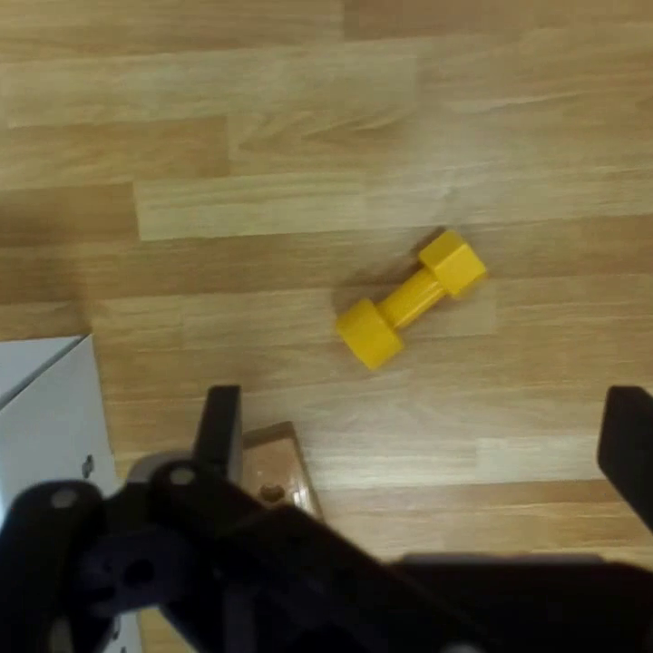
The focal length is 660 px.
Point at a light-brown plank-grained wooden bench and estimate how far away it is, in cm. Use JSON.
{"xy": [581, 137], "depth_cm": 30.0}
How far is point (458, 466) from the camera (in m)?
0.346
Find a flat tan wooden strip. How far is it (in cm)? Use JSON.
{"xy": [272, 467], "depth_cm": 33.9}
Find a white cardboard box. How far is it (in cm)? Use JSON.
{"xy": [55, 426], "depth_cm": 27.5}
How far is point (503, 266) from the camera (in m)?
0.317
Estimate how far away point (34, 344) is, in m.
0.317
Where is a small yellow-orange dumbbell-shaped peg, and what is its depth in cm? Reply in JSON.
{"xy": [415, 297], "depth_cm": 29.8}
